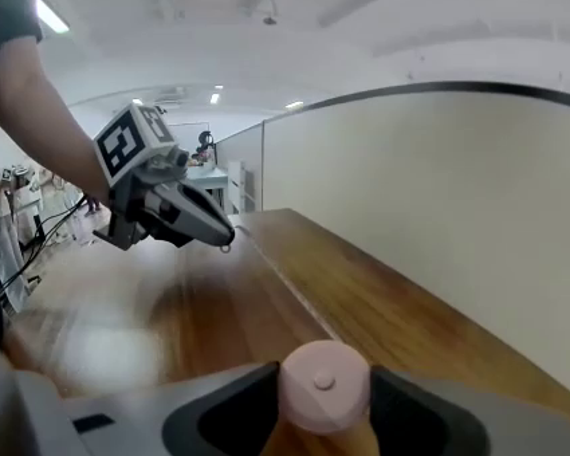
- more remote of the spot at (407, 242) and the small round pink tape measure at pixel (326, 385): The spot at (407, 242).
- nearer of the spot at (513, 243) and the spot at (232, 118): The spot at (513, 243).
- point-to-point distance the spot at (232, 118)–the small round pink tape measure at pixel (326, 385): 534.3 cm.
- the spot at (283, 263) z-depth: 30.2 cm.
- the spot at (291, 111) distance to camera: 53.9 cm.
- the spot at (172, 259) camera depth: 32.3 cm.
